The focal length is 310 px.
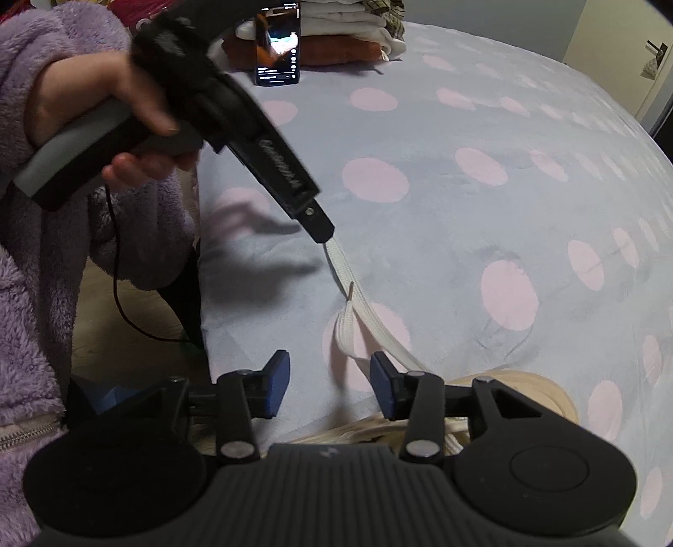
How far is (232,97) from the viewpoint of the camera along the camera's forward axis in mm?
133

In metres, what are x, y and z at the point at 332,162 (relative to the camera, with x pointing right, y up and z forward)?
(-0.001, 0.138, 0.337)

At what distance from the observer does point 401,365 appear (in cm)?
23.5

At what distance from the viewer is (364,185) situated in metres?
0.321

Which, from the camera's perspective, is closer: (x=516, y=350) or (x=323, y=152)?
(x=516, y=350)

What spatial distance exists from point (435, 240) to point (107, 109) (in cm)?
28.8

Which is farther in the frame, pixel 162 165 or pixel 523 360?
pixel 523 360

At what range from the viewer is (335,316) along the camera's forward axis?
0.255 m

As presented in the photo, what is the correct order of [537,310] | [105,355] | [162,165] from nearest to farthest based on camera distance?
[162,165] < [537,310] < [105,355]

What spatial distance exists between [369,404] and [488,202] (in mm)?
261

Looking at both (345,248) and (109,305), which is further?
(109,305)

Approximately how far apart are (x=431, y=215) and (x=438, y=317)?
0.365 feet

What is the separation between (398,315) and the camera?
10.09 inches

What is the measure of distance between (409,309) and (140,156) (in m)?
0.228

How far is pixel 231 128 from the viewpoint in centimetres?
13.9

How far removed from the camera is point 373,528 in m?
0.034

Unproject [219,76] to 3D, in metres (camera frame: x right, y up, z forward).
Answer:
(-0.058, 0.106, 0.127)

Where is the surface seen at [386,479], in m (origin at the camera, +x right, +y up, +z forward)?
(0.009, -0.033, 0.046)

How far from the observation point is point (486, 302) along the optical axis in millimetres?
265

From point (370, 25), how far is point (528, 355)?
21.15 inches

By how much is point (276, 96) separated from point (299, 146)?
142 mm

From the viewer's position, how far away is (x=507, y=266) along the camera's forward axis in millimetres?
286

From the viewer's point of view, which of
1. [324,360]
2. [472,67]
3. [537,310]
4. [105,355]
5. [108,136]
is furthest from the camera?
[105,355]
